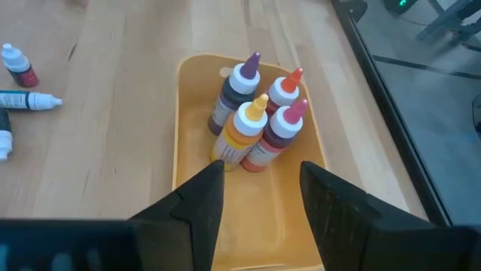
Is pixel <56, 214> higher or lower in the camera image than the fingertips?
lower
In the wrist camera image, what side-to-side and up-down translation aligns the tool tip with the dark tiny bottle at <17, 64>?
left 22.0 centimetres and up 3.9 centimetres
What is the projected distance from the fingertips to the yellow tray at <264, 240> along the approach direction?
~10.3 centimetres
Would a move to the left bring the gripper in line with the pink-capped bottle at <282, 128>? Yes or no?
no
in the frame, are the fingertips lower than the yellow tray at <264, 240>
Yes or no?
no
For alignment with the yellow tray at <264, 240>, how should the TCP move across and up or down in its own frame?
right 1.6 centimetres and down 13.5 centimetres
